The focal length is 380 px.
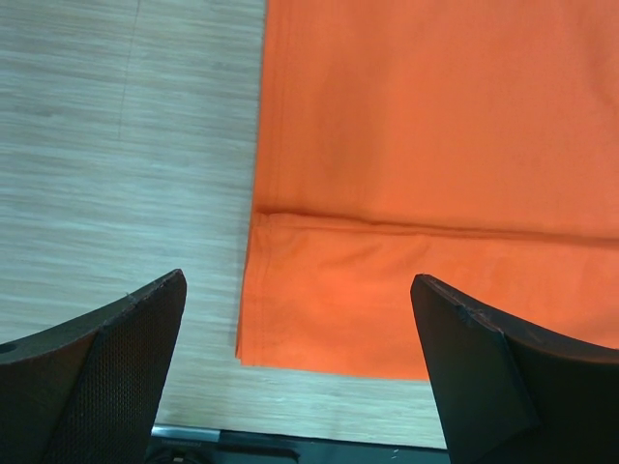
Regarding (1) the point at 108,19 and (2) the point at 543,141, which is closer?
(1) the point at 108,19

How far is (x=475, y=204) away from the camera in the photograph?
0.283 m

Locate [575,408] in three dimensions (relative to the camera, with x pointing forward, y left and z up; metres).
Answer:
(0.063, -0.044, -0.029)

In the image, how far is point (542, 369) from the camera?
71 millimetres

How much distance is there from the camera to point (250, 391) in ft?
1.033

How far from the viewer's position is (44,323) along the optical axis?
296mm

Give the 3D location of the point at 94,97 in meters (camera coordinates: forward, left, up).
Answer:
(0.260, 0.149, 0.095)

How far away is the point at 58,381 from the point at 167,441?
0.303 metres

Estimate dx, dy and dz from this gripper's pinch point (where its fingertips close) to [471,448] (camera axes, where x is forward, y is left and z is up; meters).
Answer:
(-0.050, -0.046, -0.038)

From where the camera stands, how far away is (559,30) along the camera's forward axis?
25.8cm

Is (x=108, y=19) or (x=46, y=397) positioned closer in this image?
(x=46, y=397)

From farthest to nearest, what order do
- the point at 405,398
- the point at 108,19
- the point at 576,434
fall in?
the point at 405,398 → the point at 108,19 → the point at 576,434

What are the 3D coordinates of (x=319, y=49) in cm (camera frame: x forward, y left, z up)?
(25.7, -0.6, 12.5)

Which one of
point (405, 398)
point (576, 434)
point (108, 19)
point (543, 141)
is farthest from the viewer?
point (405, 398)

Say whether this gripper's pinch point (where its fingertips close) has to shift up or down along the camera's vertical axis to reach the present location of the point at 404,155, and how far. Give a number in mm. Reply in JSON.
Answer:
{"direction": "up", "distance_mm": 75}

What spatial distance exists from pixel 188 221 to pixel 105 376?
8.04 inches

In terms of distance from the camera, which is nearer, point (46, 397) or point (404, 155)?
point (46, 397)

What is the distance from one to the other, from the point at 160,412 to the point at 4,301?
15.0 centimetres

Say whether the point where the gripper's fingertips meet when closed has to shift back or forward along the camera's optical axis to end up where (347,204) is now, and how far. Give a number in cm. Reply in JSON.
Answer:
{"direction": "forward", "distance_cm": 13.2}

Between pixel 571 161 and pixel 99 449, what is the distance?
32.5 centimetres

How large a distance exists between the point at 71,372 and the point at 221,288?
8.75 inches

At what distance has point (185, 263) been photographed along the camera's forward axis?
28.9 cm

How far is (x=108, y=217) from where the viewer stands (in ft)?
0.915

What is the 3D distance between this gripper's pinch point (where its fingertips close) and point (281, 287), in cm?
14.3

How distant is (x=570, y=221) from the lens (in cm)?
28.8

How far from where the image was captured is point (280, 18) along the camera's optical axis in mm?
252

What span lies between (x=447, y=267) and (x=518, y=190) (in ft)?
0.254
